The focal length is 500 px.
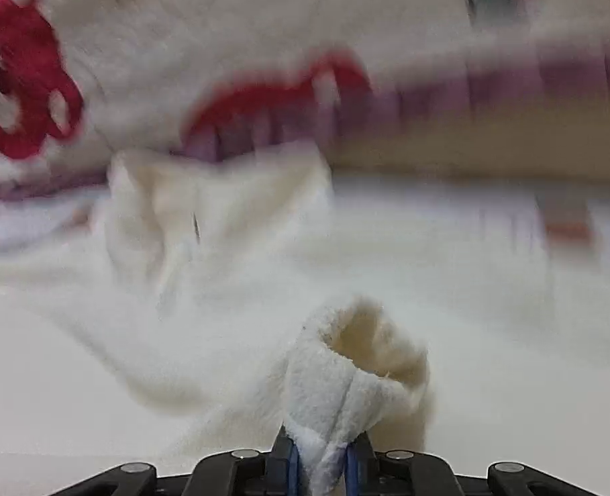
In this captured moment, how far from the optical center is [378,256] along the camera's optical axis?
293 millimetres

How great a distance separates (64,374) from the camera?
25.8 cm

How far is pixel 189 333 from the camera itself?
0.893 ft

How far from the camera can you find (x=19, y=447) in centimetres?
21.3

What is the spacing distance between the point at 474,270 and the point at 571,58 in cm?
23.5

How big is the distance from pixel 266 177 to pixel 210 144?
6.01 inches

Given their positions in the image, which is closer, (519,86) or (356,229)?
(356,229)

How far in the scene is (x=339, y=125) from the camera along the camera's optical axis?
1.465 ft

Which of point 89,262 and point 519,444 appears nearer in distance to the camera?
point 519,444

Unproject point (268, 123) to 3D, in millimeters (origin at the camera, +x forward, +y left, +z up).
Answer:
(461, 34, 117)

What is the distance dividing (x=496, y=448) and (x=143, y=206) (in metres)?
0.284

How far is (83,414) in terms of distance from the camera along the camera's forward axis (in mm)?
229

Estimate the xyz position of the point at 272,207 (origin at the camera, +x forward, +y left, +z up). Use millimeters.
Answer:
(353, 23, 29)

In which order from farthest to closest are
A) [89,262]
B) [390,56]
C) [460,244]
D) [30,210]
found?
[30,210] > [390,56] > [89,262] > [460,244]

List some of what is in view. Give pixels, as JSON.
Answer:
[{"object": "sleeve cuff", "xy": [357, 372]}]

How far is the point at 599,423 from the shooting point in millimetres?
190

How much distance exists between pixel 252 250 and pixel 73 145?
0.320m

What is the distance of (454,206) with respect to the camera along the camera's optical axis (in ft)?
1.322
